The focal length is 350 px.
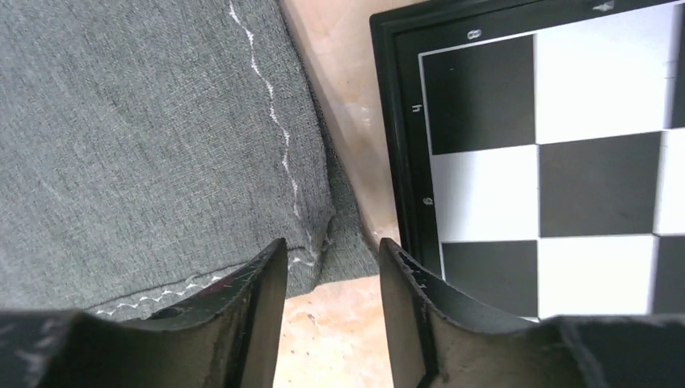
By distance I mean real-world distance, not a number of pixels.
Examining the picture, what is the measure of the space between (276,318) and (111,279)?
0.181 meters

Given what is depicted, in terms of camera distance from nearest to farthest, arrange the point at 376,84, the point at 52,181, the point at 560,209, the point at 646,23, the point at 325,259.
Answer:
the point at 646,23, the point at 560,209, the point at 376,84, the point at 325,259, the point at 52,181

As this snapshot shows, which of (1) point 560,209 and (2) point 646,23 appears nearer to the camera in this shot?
(2) point 646,23

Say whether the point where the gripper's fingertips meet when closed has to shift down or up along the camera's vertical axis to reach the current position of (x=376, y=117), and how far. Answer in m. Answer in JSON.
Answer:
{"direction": "up", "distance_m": 0.054}

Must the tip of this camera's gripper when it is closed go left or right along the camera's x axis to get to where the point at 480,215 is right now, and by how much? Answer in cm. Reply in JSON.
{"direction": "right", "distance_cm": 5.6}

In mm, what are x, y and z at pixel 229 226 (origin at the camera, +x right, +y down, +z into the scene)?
(-62, 17, 193)

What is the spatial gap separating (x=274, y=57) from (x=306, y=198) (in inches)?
2.59

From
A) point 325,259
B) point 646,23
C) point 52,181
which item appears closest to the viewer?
point 646,23

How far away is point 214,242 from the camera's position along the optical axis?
0.199 metres

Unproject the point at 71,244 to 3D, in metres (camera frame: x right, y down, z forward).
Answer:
(-0.187, 0.033, 0.238)

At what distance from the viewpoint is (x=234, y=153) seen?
17.7 cm

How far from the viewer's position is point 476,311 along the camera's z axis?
75 millimetres

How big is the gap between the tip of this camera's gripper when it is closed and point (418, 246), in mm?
35

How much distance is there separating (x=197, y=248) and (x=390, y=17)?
16.2 cm

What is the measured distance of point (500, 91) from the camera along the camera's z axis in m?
0.117

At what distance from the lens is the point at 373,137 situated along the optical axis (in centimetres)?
15.4

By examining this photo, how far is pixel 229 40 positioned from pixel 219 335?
0.455ft

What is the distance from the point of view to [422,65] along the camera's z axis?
121 mm

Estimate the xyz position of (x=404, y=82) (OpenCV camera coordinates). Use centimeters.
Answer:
(2.2, -4.1, 12.5)

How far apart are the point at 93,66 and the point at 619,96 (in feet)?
0.769

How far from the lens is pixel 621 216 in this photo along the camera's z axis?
11.9 centimetres

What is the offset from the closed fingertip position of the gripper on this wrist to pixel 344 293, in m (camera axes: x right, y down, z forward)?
(0.005, 0.032, 0.038)

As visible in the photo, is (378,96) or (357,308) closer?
(378,96)

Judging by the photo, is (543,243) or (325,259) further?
(325,259)

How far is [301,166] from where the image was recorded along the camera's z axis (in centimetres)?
16.7

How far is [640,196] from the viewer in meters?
0.115
